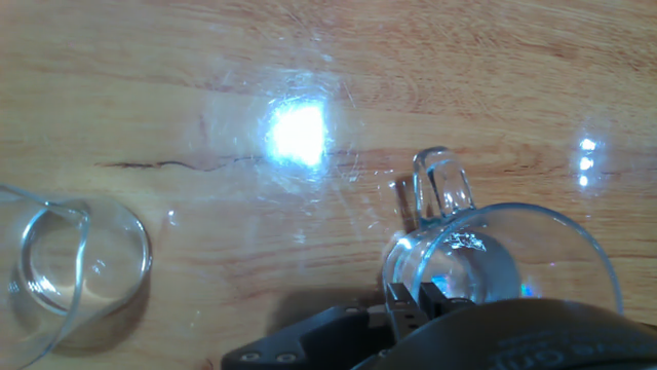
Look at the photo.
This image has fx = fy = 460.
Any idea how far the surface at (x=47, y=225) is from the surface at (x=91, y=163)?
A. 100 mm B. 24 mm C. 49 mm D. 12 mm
C
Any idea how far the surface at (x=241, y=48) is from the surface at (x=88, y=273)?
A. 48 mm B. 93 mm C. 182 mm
C
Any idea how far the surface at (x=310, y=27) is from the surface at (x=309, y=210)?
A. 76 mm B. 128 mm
B
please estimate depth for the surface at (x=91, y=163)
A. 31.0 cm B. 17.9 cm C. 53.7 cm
A
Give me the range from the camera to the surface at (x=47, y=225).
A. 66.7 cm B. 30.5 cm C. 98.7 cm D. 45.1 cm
B
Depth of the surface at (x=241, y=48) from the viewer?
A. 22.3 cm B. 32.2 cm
B
